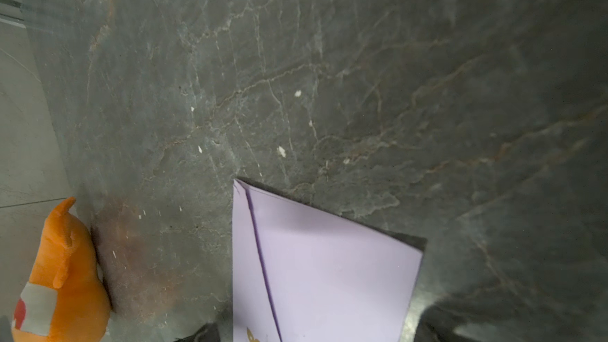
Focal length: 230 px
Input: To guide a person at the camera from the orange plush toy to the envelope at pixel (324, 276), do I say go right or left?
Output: Right.
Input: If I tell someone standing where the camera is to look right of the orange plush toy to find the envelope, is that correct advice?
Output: Yes.
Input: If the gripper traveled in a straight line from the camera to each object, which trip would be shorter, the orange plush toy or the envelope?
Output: The envelope.
